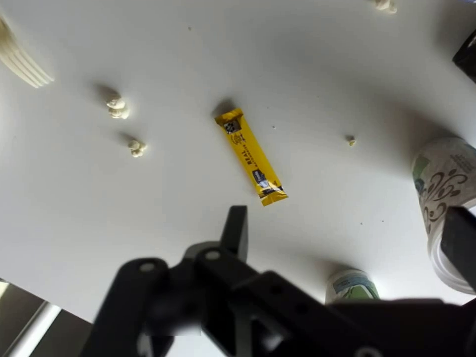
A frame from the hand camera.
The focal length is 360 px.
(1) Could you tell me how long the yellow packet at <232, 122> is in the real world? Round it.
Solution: approx. 10 cm
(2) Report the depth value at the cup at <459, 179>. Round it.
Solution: approx. 27 cm
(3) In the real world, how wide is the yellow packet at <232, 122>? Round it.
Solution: approx. 2 cm
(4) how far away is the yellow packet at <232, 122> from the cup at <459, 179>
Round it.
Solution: approx. 20 cm
